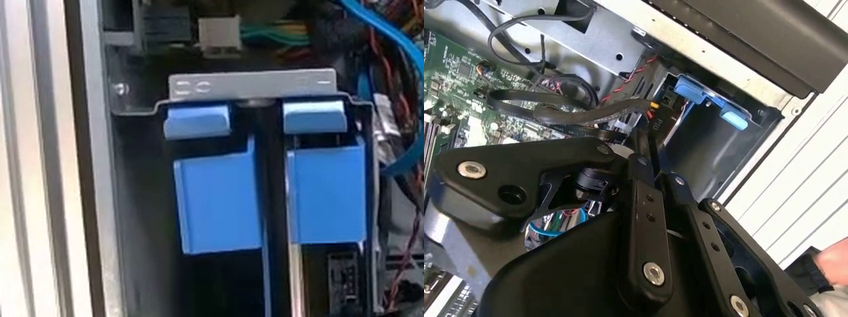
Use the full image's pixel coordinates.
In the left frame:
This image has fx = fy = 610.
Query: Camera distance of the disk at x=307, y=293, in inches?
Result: 6.7 inches
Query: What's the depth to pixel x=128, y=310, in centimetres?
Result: 16.5 centimetres
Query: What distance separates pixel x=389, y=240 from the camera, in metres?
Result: 0.296 metres
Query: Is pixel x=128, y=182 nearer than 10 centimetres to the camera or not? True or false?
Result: false
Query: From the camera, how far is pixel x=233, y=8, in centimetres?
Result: 28.1 centimetres
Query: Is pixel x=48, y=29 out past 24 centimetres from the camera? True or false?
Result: true
